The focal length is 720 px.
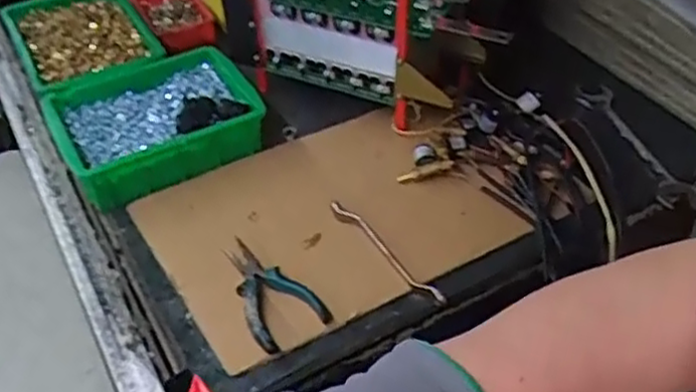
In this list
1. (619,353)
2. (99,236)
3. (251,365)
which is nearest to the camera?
(619,353)

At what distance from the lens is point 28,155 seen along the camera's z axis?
0.924 metres

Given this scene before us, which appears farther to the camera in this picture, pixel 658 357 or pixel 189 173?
pixel 189 173

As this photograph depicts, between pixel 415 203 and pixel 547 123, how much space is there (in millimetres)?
198

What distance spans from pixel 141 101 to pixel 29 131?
179 millimetres

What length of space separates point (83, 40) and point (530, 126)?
0.600m

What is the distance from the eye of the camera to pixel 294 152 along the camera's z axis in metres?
0.896

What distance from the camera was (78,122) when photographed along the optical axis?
2.933 ft

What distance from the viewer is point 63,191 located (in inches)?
34.73

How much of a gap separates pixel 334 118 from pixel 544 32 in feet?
0.997

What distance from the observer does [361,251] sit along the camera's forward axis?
31.04 inches

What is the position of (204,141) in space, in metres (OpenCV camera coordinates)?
(-0.168, -0.064, 0.846)

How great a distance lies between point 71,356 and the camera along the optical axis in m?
0.732

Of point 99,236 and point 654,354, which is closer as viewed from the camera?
point 654,354

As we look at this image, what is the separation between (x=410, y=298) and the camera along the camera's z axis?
29.52 inches

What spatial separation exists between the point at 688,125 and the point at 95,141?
2.425 feet

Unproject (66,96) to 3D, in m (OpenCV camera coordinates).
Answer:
(-0.343, -0.121, 0.880)

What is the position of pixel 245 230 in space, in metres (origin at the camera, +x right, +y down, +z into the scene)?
(-0.116, 0.039, 0.819)

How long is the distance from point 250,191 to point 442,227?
22.9 cm

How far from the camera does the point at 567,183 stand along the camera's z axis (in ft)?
2.740

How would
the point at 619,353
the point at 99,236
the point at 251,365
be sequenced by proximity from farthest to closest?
the point at 99,236, the point at 251,365, the point at 619,353

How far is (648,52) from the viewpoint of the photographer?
0.895 m

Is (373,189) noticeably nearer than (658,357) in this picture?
No
